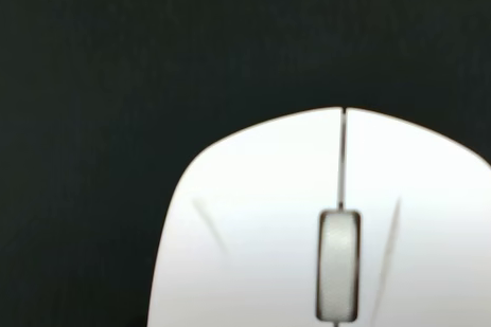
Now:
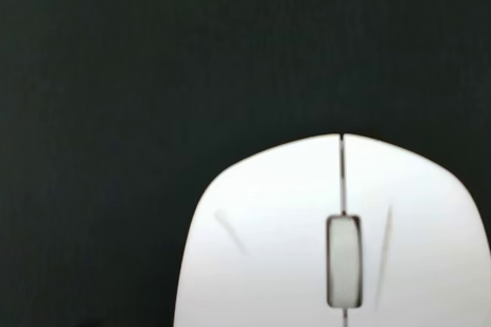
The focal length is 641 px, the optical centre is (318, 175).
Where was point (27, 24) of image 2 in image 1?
out of view
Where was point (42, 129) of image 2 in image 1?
out of view
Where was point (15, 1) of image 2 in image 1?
out of view
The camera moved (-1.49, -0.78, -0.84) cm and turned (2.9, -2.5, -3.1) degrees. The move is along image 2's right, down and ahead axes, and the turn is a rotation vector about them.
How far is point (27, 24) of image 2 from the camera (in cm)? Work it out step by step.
In image 1: out of view, so can't triangulate
Depth by eye ≈ 12.4 cm
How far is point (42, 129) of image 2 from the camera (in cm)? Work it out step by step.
In image 1: out of view, so can't triangulate
Depth by eye ≈ 12.7 cm
